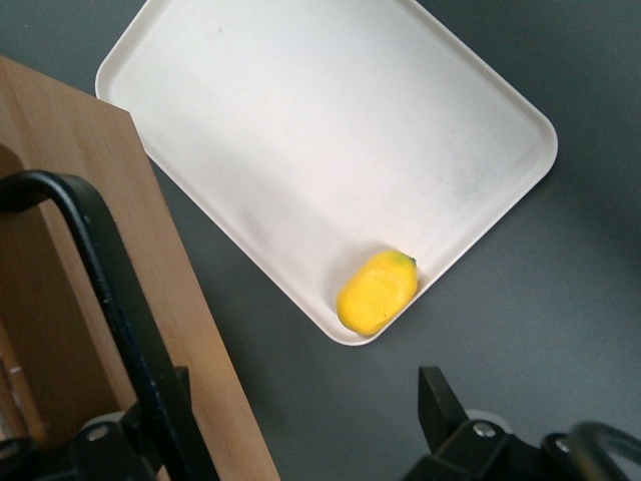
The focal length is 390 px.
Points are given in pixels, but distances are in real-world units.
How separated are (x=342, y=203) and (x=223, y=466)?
240 mm

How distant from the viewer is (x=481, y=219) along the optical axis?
34.3cm

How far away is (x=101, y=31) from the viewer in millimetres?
391

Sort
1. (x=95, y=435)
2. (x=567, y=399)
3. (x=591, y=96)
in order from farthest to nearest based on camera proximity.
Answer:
(x=567, y=399), (x=591, y=96), (x=95, y=435)

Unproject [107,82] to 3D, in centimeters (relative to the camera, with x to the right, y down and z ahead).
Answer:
(-22.3, -16.2, 39.2)

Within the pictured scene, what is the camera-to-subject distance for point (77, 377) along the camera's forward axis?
125mm

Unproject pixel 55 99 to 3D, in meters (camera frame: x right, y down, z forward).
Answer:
(-0.119, -0.062, 0.168)

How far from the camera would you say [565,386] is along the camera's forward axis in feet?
1.132

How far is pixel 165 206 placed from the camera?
0.715 feet

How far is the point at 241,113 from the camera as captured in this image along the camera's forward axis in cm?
37.2

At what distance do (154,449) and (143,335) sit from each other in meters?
0.034

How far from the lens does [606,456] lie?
0.281 ft

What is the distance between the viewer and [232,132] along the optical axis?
1.231ft

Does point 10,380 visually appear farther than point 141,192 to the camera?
No

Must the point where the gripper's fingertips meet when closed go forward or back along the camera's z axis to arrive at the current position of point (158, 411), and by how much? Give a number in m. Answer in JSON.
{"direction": "back", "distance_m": 0.049}

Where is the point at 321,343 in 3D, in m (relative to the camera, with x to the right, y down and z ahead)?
(-0.004, 0.101, 0.382)

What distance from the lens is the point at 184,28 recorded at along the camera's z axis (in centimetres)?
37.4

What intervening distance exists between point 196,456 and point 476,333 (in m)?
0.304

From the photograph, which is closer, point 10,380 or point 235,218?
point 10,380

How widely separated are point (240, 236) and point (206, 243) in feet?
0.129

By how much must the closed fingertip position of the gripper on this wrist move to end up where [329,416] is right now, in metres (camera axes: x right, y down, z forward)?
(0.014, 0.124, 0.233)

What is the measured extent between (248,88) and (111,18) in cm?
16.5

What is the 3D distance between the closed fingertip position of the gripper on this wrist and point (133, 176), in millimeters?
133

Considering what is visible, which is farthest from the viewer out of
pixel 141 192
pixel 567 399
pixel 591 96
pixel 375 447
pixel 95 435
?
pixel 375 447

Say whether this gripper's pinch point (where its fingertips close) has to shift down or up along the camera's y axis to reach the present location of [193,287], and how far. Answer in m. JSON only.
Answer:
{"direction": "up", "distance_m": 0.028}

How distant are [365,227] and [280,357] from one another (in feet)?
0.514

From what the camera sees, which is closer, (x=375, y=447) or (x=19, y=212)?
(x=19, y=212)
